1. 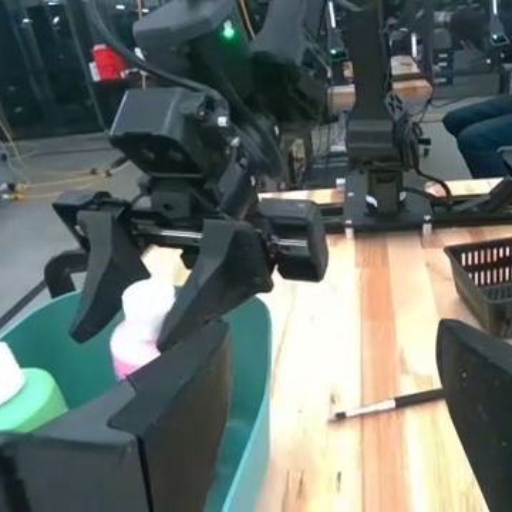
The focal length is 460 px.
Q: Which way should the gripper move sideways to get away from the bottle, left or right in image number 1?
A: right
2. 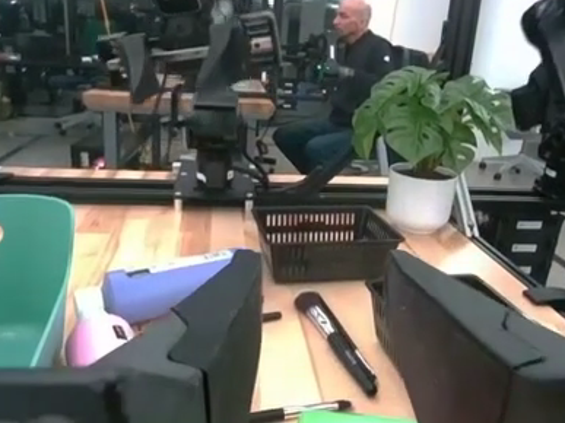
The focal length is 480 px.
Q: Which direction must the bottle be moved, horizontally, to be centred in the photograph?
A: right
